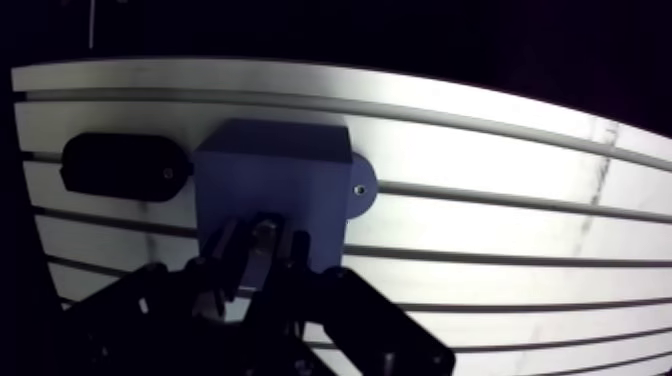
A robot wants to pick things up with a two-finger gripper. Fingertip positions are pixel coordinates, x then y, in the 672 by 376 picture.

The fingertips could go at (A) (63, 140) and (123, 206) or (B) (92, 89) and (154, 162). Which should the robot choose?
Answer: A

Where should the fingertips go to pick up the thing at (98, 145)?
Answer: [[123, 101], [131, 221]]

